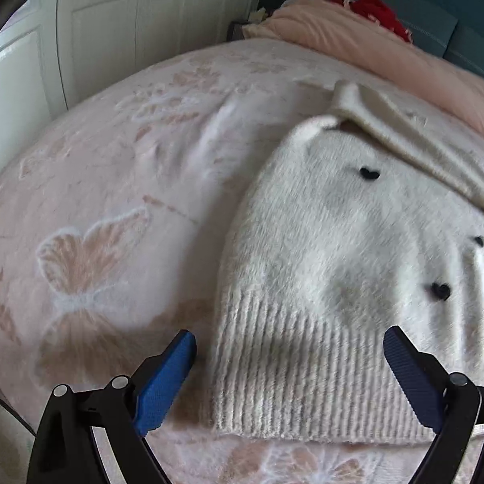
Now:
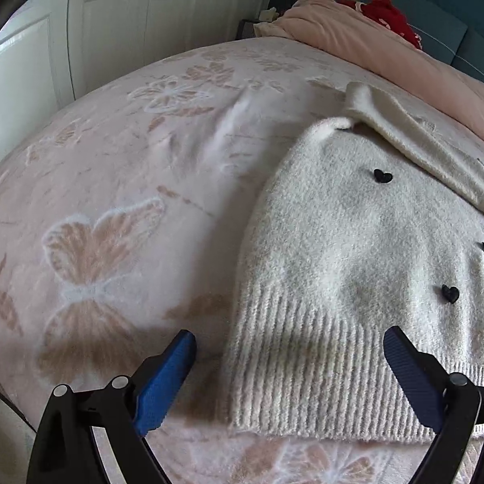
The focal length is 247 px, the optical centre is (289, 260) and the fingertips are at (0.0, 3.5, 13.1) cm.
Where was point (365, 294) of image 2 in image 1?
[349, 295]
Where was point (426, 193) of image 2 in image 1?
[416, 188]
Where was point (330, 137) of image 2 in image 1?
[316, 136]
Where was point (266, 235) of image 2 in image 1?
[247, 239]
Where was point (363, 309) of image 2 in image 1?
[348, 310]
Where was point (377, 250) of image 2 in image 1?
[362, 249]
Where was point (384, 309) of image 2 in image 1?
[370, 310]
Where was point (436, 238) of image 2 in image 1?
[426, 234]
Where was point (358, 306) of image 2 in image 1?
[342, 308]
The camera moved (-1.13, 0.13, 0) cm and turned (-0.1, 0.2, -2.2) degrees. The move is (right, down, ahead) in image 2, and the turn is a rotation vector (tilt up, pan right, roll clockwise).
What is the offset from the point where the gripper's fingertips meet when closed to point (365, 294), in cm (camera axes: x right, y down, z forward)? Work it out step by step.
Match in image 1: (349, 295)
Lens distortion: too large to triangulate
Estimated depth ≈ 14.2 cm
Right of the camera = (x − centre x) × depth ÷ focal length = (365 − 289) × 14.2 ÷ 247 = 4.4 cm
Down from the camera = (y − centre y) × depth ÷ focal length = (294 − 260) × 14.2 ÷ 247 = 2.0 cm
Offset = (right, down, depth) − fingertips = (4.4, 2.0, 14.2) − (0.0, 3.5, 13.1) = (4.4, -1.5, 1.1) cm
Is that point where the fingertips would close? maybe
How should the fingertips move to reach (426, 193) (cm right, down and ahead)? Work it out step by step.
Match in image 1: (416, 188)
Lens distortion: too large to triangulate
Estimated depth ≈ 23.3 cm
Right of the camera ≈ 15.0 cm
Down from the camera ≈ -7.4 cm
Offset = (right, down, depth) − fingertips = (15.0, -7.4, 23.3) − (0.0, 3.5, 13.1) = (15.0, -10.9, 10.2) cm
Is that point where the fingertips would close? no
